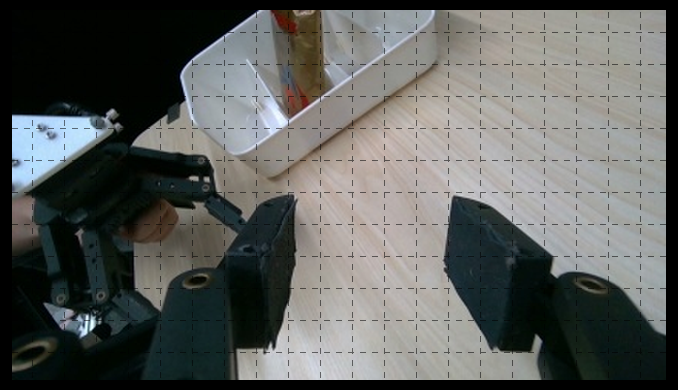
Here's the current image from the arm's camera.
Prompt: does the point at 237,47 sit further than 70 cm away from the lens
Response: no

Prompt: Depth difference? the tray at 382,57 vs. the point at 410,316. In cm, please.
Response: 7.5 cm

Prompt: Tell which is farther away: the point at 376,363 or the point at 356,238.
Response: the point at 356,238

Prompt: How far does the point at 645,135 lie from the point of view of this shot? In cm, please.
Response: 21.0 cm

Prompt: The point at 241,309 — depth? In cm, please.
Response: 7.2 cm

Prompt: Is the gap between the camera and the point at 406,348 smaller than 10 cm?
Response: no

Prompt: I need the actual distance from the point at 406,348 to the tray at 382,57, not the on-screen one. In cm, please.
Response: 22.7 cm

